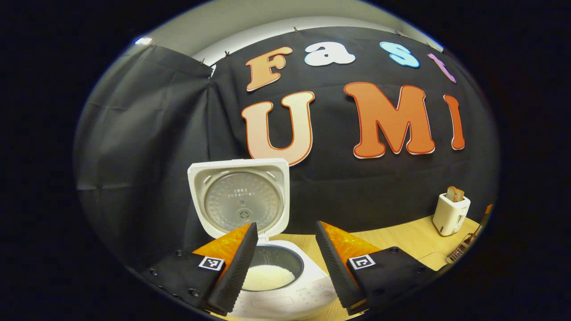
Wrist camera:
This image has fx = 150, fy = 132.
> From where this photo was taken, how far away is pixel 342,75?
16.2 in
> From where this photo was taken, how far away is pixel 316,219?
21.0 in
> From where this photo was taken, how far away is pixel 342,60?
16.3 in
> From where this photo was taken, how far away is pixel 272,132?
21.4 in
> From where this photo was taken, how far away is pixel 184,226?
19.2 in
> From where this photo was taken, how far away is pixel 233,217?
12.1 in
